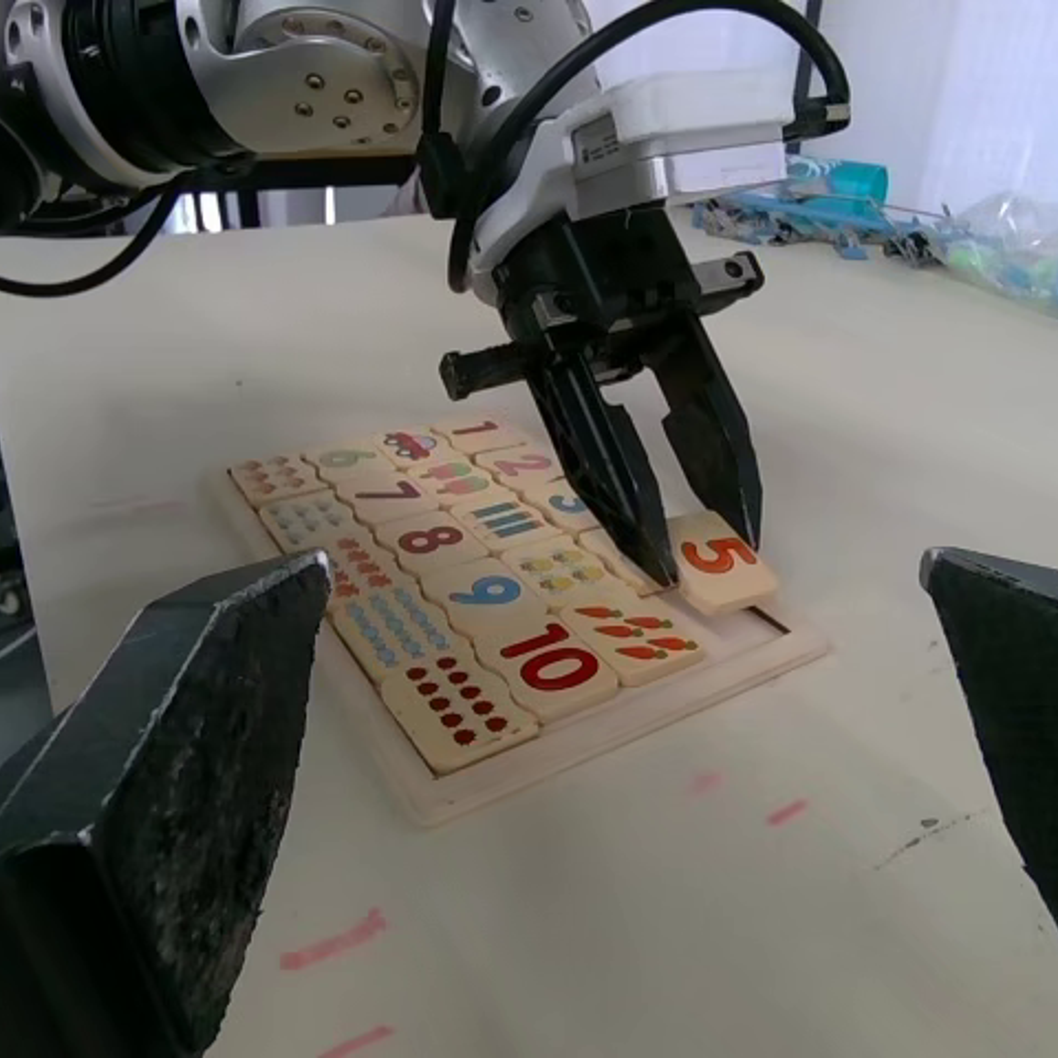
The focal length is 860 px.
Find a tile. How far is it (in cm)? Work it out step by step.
Location: (452, 706)
Endpoints: (412, 739), (502, 679)
Size in pixels = sqrt((502 - 412)^2 + (739 - 679)^2) = 108 px
Physical size: about 2.8 cm
Depth = focal length * physical size / size in pixels = 860 * 2.8 / 108 = 22.3 cm
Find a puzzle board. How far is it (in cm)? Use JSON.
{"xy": [497, 655], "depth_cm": 23.0}
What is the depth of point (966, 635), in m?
0.09
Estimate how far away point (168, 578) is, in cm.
26.8
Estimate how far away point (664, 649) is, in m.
0.23
